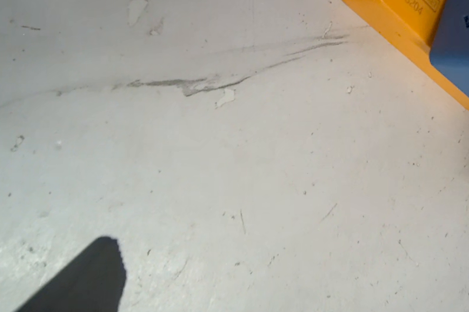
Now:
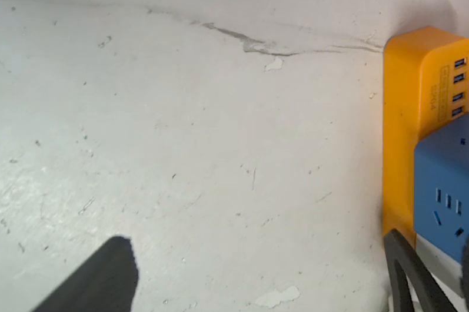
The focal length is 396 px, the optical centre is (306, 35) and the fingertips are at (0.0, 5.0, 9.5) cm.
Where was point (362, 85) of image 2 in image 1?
[334, 83]
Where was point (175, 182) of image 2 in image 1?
[153, 258]
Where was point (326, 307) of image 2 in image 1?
out of view
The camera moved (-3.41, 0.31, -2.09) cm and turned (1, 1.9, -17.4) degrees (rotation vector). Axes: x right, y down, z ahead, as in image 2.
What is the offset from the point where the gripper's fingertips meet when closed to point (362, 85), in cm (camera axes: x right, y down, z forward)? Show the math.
Same point in image 1: (334, 83)
Lens distortion: small
Without the rotation = (334, 83) rotated by (-1, -1.9, 17.4) degrees = (304, 94)
Shift in x = 304 − 362 = -58 px
Pixels from centre = 304 − 306 = -2 px
Depth = (focal length × move right − pixels from centre × move ahead) / shift = (396 × (-3.41) − (-2) × (-2.09)) / (-58) = (-1350.36 − 4.18) / (-58) = -1354.54 / (-58) = 23.4 cm
Right of the camera ≈ 3.3 cm
Down from the camera ≈ 2.7 cm
From the fingertips = (right, down, depth) − fingertips = (3.3, 2.7, 23.4) − (0.0, 5.0, 9.5) = (3.3, -2.3, 13.9) cm
Between the fingers? no
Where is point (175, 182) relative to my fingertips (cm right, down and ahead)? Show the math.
Same point in image 1: (153, 258)
Lens distortion: small
Without the rotation = (153, 258) rotated by (-1, -1.9, 17.4) degrees = (74, 211)
Shift in x = 74 − 175 = -101 px
Pixels from centre = 74 − 306 = -232 px
Depth = (focal length × move right − pixels from centre × move ahead) / shift = (396 × (-3.41) − (-232) × (-2.09)) / (-101) = (-1350.36 − 484.88) / (-101) = -1835.24 / (-101) = 18.2 cm
Right of the camera ≈ -6.0 cm
Down from the camera ≈ 6.3 cm
From the fingertips = (right, down, depth) − fingertips = (-6.0, 6.3, 18.2) − (0.0, 5.0, 9.5) = (-6.0, 1.3, 8.7) cm
Between the fingers? no
